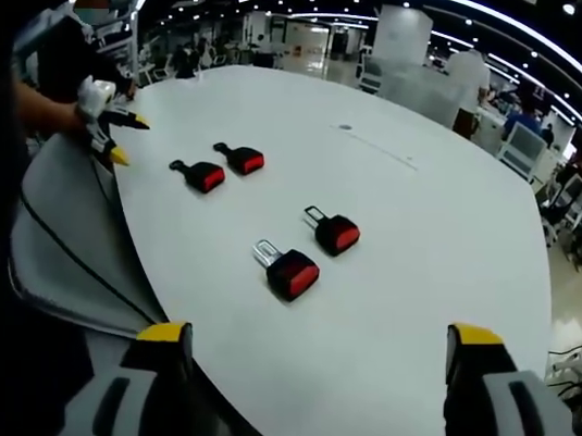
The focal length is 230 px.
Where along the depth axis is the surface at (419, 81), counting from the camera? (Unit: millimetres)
942mm
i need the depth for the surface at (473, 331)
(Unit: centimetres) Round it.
7cm
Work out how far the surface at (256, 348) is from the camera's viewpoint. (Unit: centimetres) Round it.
21cm
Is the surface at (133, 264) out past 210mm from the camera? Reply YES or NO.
YES
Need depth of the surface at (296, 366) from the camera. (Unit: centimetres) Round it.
20cm
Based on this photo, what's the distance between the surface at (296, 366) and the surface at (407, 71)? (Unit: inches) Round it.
56in
